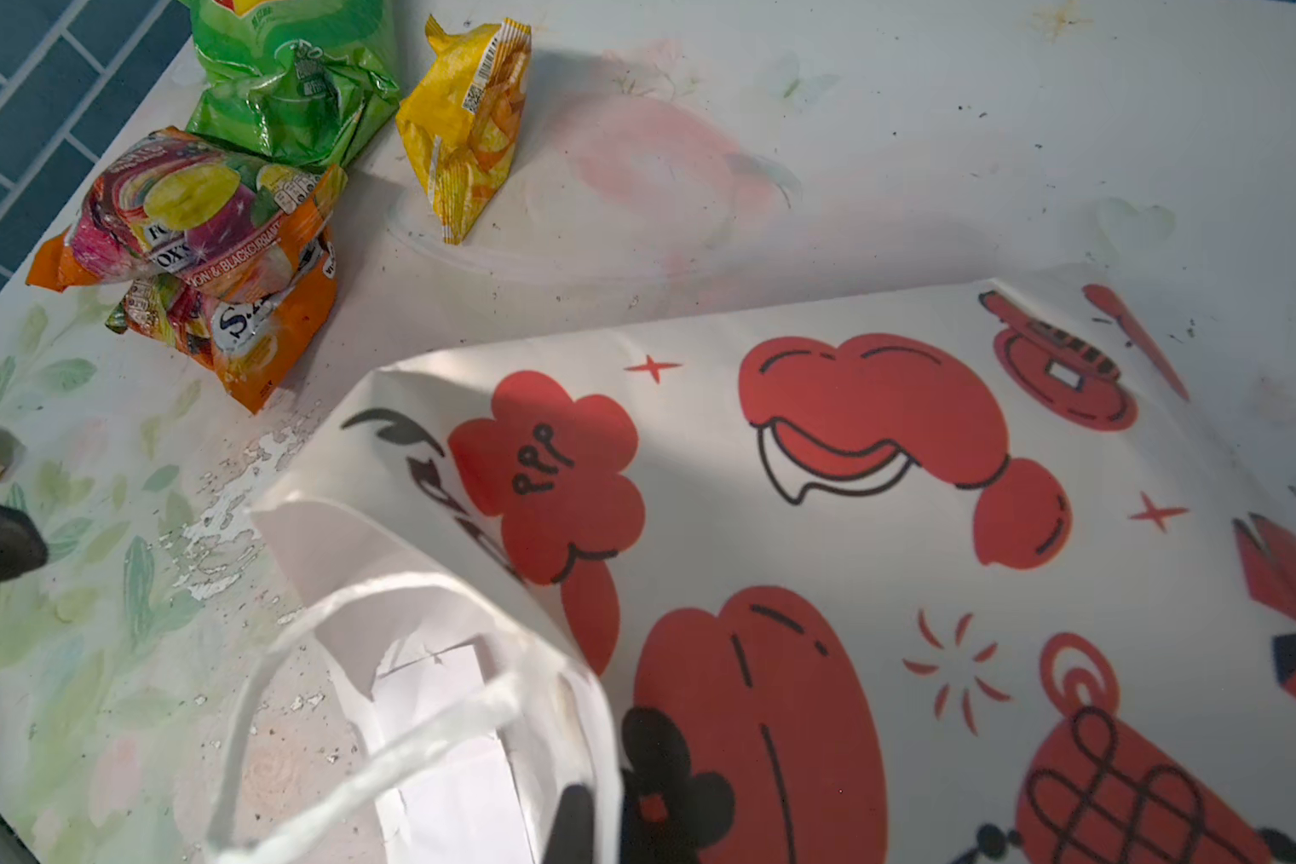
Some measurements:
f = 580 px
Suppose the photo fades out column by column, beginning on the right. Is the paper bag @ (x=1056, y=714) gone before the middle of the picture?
Yes.
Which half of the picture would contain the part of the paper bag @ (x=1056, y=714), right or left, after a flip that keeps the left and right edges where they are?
Right.
